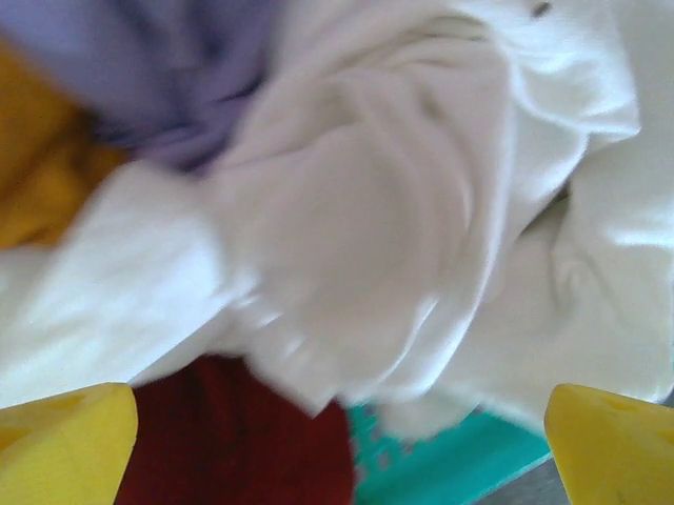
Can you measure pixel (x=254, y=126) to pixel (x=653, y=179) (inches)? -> About 4.6 inches.
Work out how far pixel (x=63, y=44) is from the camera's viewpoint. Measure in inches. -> About 4.0 inches.
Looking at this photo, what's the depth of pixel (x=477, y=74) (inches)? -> About 4.0 inches.
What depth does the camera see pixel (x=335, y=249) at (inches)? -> About 4.7 inches.
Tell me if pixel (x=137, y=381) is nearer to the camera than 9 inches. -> Yes.
